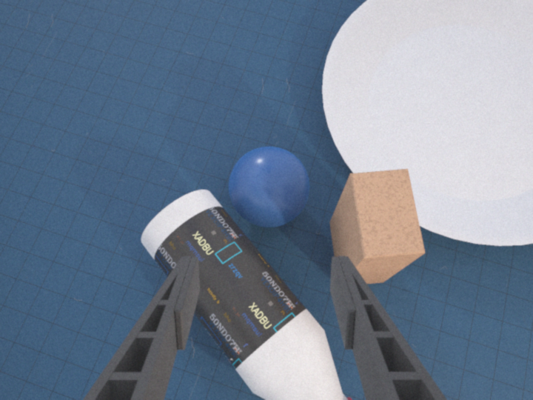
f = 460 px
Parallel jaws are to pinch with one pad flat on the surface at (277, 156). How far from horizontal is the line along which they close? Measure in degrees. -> 61
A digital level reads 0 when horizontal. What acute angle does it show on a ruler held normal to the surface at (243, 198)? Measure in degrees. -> 38
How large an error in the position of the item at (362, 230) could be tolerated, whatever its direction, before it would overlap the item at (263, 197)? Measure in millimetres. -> 20
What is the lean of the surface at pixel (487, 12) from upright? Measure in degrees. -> 62
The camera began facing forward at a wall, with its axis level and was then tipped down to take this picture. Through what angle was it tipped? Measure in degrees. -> 71
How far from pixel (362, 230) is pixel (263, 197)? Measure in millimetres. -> 76
